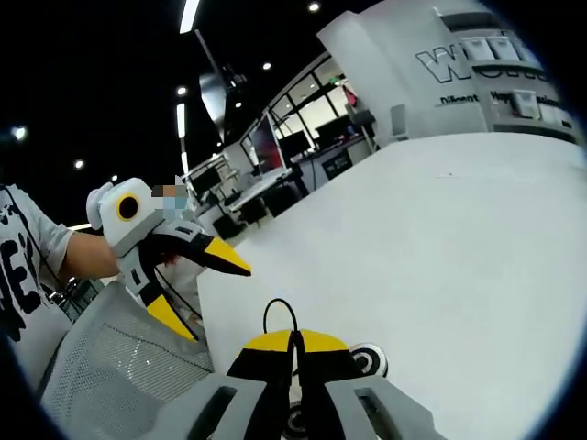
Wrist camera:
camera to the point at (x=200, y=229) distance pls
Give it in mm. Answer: Looks like 181 millimetres.
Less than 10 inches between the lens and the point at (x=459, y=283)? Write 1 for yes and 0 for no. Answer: 1
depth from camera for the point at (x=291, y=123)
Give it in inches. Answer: Around 148.5 inches.
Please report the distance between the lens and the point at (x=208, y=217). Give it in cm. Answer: Close to 330.5 centimetres.
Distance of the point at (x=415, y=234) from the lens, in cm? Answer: The depth is 25.0 centimetres.
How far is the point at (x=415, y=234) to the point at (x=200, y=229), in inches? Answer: It's about 11.1 inches.
